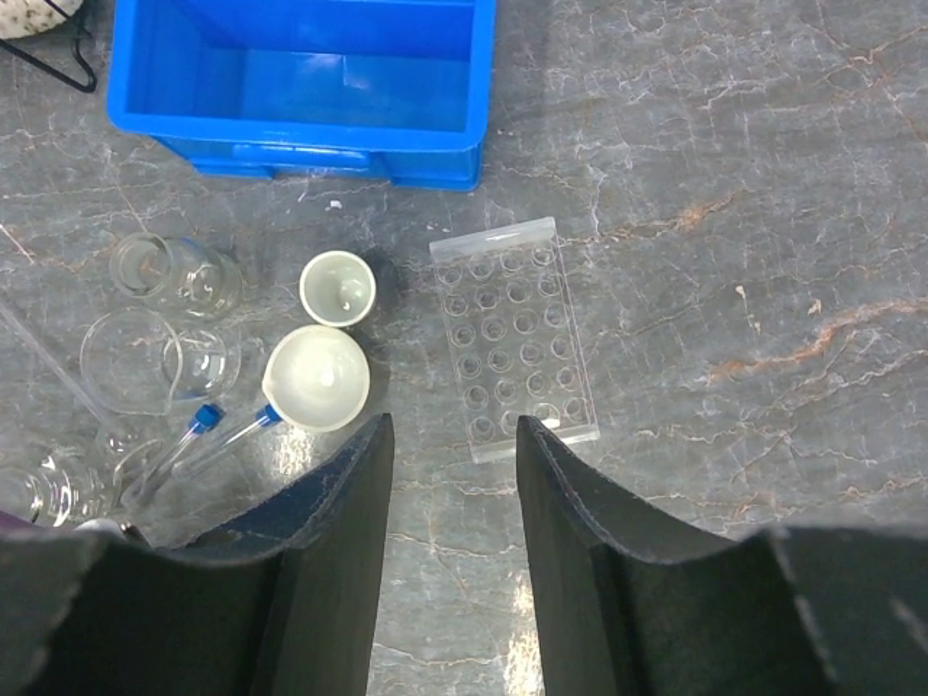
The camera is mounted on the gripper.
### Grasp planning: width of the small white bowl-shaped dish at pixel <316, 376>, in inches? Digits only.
2.6

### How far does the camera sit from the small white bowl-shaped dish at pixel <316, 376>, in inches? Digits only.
13.9

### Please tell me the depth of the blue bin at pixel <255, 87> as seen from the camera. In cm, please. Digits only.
37.2

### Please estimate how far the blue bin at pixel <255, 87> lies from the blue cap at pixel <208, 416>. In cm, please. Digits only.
21.8

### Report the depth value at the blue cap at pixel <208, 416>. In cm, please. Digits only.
36.3

